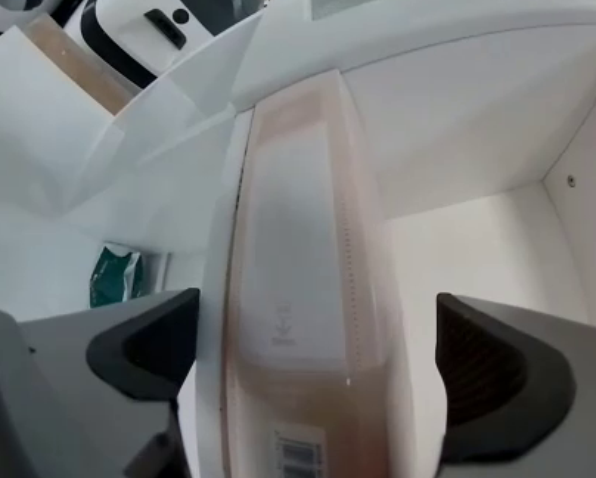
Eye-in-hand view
Checking: how far is the box at column 300, row 247 from my camera right now? Answer in a sentence. -> The box at column 300, row 247 appears at a camera distance of 7.6 cm.
In terms of depth, which comes first from the camera: pixel column 437, row 236 or pixel column 353, row 174? Answer in a sentence. -> For pixel column 437, row 236 versus pixel column 353, row 174, closer to the camera is pixel column 353, row 174.
